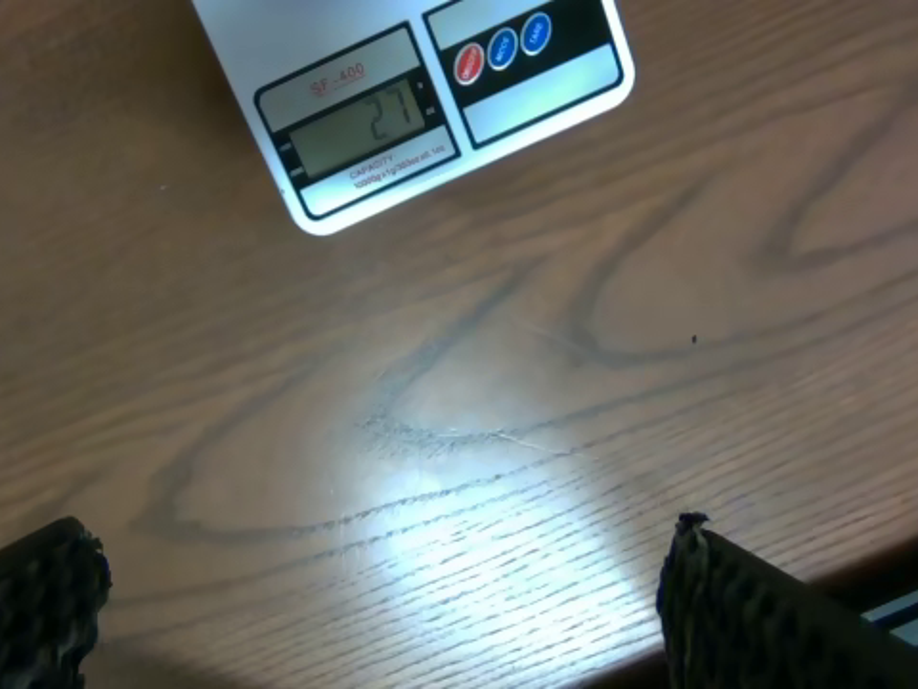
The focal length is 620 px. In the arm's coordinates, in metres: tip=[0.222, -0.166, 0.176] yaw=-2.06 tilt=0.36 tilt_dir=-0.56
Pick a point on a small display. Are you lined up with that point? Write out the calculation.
Small display: at (356, 138)
Where the gripper would land: (375, 382)
Gap right in the picture ≈ -0.008 m
Gap up in the picture ≈ 0.101 m
Picture right, in the arm's axes = (cos(yaw), sin(yaw)) = (cos(-2.06), sin(-2.06)) = (-0.470, -0.883)
Picture up, in the arm's axes = (-sin(yaw), cos(yaw)) = (0.883, -0.470)
Move = gap right × picture right + gap up × picture up = -0.008 × (-0.470, -0.883) + 0.101 × (0.883, -0.470) = (0.093, -0.040) m
Goal = tip + move = (0.222, -0.166) + (0.093, -0.040) = (0.315, -0.206) m
Length of the move = √(0.093² + (-0.040)²) = 0.101 m
Lined up (within 0.02 m)? 0.101 ≥ 0.02, so no
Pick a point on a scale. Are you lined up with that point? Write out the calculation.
Scale: at (404, 96)
Where the gripper would land: (375, 382)
Gap right in the picture ≈ 0.010 m
Gap up in the picture ≈ 0.117 m
Picture right, in the arm's axes = (cos(yaw), sin(yaw)) = (cos(-2.06), sin(-2.06)) = (-0.470, -0.883)
Picture up, in the arm's axes = (-sin(yaw), cos(yaw)) = (0.883, -0.470)
Move = gap right × picture right + gap up × picture up = 0.010 × (-0.470, -0.883) + 0.117 × (0.883, -0.470) = (0.099, -0.064) m
Goal = tip + move = (0.222, -0.166) + (0.099, -0.064) = (0.321, -0.230) m
Length of the move = √(0.099² + (-0.064)²) = 0.118 m
Lined up (within 0.02 m)? 0.118 ≥ 0.02, so no
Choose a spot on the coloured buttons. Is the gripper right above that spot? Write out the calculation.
Coloured buttons: at (503, 48)
Where the gripper would land: (375, 382)
Gap right in the picture ≈ 0.049 m
Gap up in the picture ≈ 0.136 m
Picture right, in the arm's axes = (cos(yaw), sin(yaw)) = (cos(-2.06), sin(-2.06)) = (-0.470, -0.883)
Picture up, in the arm's axes = (-sin(yaw), cos(yaw)) = (0.883, -0.470)
Move = gap right × picture right + gap up × picture up = 0.049 × (-0.470, -0.883) + 0.136 × (0.883, -0.470) = (0.097, -0.107) m
Goal = tip + move = (0.222, -0.166) + (0.097, -0.107) = (0.319, -0.273) m
Length of the move = √(0.097² + (-0.107)²) = 0.144 m
Lined up (within 0.02 m)? 0.144 ≥ 0.02, so no
